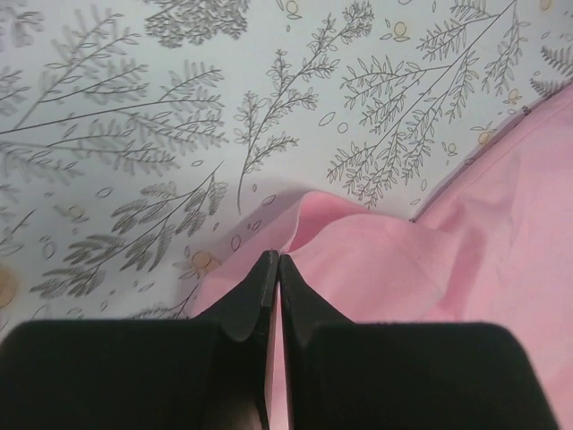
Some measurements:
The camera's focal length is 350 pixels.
Q: Let me know the depth of the surface at (207,159). Answer in m. Digits only.
A: 0.182
Q: Quick one: depth of the surface at (414,211) (m)? Digits only.
A: 0.236
Q: Tell me whether the surface at (143,258) is closer to the camera than the surface at (395,313).
A: yes
Q: Which is the far one, the surface at (304,288) or the surface at (147,295)?
A: surface at (147,295)
Q: Need depth of the surface at (107,208) from the camera. Answer in m. Digits only.
A: 0.174
Q: The surface at (304,288) to the surface at (147,295), how far (m)? Digits only.
A: 0.126
Q: What is the direct line distance between the surface at (207,159) and the surface at (143,258) (m)? Digits only.
A: 0.063
